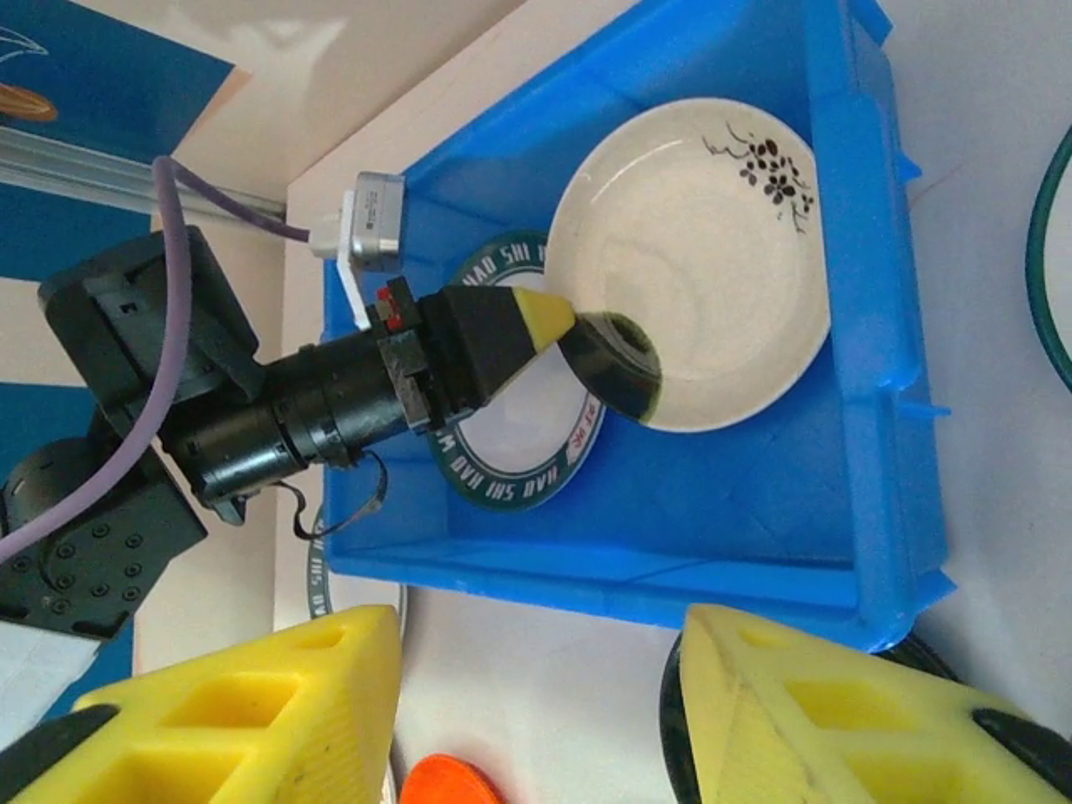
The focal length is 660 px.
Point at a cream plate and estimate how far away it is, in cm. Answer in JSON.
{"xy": [702, 235], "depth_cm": 31.8}
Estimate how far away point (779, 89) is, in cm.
29.8
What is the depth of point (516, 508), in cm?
40.5
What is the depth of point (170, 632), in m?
0.731
